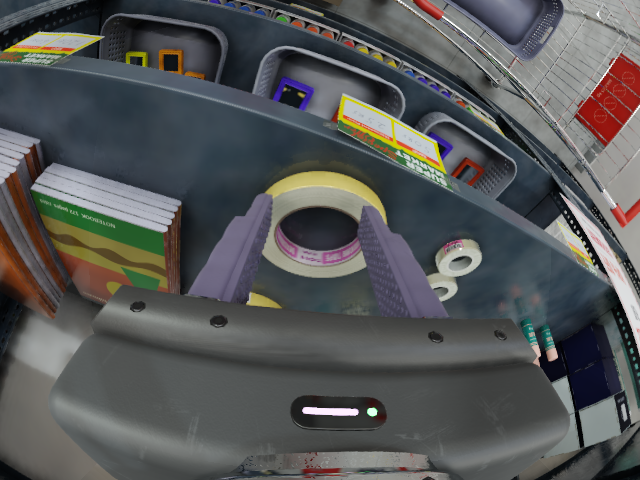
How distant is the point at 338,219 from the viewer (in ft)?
0.858

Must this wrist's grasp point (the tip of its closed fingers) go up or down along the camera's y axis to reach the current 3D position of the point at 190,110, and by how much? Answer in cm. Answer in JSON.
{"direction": "up", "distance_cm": 7.5}

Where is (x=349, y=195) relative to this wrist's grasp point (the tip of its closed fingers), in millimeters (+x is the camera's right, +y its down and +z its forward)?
(25, -16, 9)

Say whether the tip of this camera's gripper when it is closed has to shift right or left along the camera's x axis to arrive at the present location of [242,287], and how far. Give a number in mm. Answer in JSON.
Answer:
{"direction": "left", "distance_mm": 28}

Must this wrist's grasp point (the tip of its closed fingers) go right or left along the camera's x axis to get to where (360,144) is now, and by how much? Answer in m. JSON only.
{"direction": "right", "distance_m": 0.033}

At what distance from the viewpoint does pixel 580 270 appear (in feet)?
1.026

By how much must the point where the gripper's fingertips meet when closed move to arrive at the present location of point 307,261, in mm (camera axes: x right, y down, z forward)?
(-9, 38, 77)

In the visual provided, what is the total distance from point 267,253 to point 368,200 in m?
0.109

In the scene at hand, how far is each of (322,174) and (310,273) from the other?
112mm

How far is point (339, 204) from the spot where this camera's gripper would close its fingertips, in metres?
0.026

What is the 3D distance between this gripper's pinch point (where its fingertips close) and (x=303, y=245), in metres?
0.087

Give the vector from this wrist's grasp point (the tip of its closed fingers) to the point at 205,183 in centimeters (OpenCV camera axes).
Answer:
(-9.4, -3.0, 2.7)

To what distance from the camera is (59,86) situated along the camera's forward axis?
15.1 centimetres

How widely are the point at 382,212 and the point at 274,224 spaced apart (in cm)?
8.9

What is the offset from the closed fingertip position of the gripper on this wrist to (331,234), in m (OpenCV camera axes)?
(0.013, 0.012, 0.069)

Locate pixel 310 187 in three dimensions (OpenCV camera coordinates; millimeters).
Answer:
(-7, -38, 212)

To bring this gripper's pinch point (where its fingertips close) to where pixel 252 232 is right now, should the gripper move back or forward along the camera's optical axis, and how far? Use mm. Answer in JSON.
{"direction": "back", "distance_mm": 64}

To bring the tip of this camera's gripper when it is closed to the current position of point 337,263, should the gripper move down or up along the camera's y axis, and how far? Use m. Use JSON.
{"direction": "down", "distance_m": 0.040}

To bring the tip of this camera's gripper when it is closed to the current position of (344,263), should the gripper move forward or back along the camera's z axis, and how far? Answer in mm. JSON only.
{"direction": "forward", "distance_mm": 72}

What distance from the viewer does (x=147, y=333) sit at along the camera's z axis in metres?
0.061
